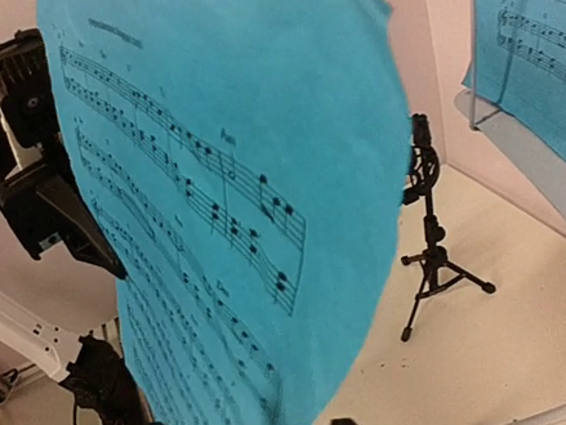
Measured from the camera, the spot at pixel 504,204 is 31 in away.
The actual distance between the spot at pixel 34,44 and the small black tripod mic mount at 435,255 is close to 22 in.
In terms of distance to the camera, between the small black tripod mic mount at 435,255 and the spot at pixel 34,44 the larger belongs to the small black tripod mic mount at 435,255.
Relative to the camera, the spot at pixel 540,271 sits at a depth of 25 in.
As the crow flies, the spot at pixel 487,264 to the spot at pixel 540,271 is 4 in.
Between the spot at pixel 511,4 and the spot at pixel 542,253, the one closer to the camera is the spot at pixel 511,4.
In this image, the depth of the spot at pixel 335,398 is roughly 23 in.
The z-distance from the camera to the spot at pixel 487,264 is 27 in.
